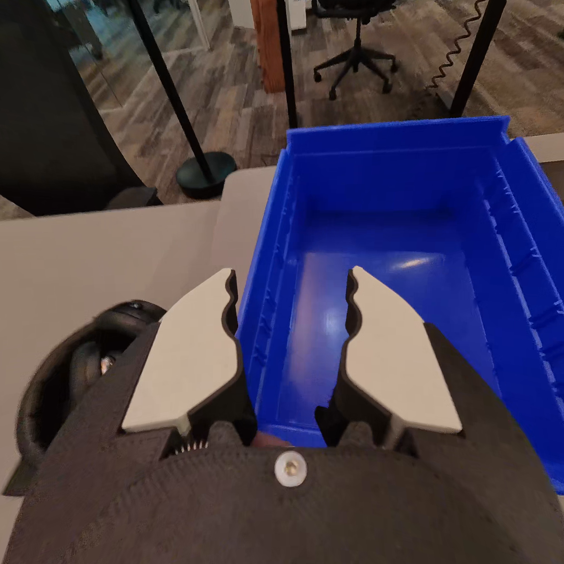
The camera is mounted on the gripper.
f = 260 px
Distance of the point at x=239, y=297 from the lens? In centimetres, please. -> 29.8
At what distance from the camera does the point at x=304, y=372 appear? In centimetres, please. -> 24.0
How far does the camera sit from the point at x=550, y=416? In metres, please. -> 0.158
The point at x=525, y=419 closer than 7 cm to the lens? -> no
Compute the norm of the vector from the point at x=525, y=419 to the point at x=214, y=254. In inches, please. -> 13.2
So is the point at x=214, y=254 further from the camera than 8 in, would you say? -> yes
